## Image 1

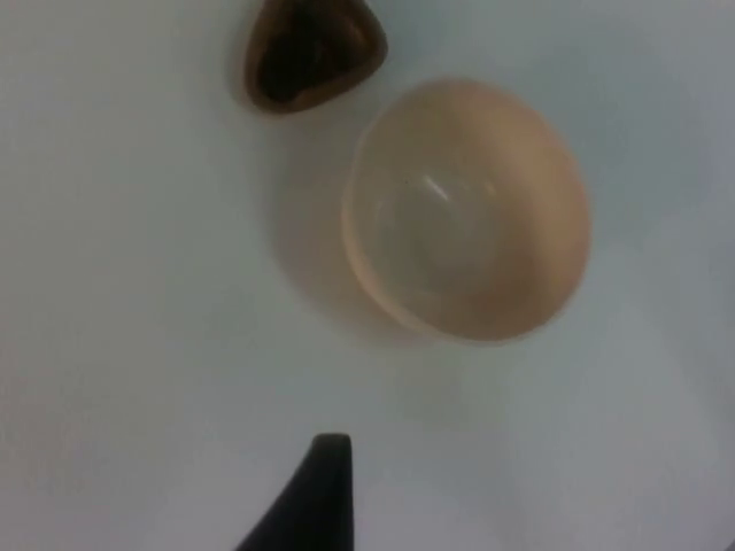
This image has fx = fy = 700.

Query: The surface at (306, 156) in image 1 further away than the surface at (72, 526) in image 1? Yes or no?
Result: Yes
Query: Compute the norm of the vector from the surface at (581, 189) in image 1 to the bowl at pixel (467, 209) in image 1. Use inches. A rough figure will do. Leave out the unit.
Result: 3
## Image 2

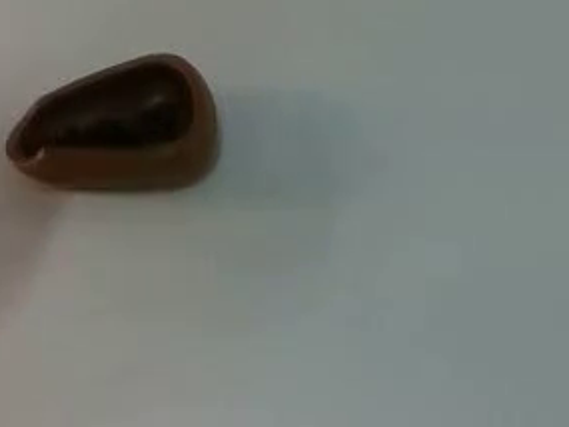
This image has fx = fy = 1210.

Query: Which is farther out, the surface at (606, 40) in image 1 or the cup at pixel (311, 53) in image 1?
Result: surface at (606, 40) in image 1
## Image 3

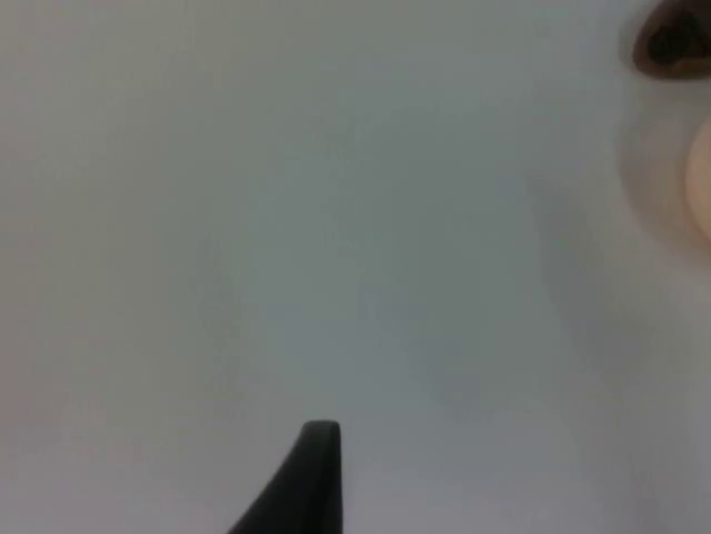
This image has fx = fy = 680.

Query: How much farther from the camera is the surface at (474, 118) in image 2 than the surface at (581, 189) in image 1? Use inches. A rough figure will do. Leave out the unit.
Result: 7
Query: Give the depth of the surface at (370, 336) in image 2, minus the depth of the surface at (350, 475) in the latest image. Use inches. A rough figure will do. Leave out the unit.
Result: 4
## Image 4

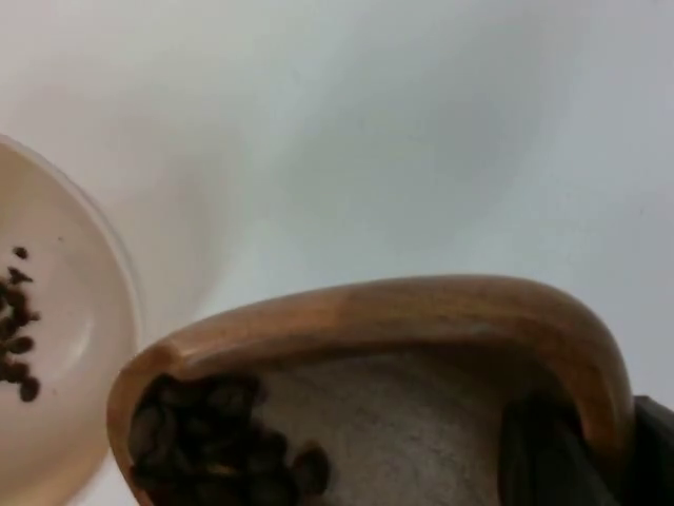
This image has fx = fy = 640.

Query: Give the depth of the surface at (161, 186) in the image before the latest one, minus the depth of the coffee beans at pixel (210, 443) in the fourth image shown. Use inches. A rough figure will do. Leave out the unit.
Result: 11
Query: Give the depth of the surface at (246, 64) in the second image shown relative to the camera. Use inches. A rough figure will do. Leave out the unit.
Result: 25
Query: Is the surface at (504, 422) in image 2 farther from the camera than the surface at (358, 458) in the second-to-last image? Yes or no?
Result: Yes
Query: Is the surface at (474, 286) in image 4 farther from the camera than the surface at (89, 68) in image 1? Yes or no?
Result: No
